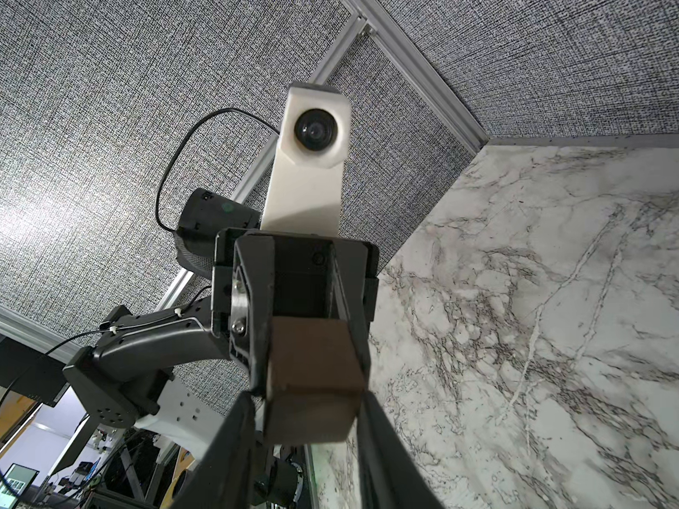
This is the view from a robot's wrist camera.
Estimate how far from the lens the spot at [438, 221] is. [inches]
26.5 inches
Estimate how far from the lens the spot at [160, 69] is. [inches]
21.4 inches
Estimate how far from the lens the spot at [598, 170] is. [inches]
17.9 inches
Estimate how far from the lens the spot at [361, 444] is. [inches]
3.5 inches
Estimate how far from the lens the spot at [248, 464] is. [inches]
2.9 inches
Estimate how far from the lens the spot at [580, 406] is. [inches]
12.9 inches
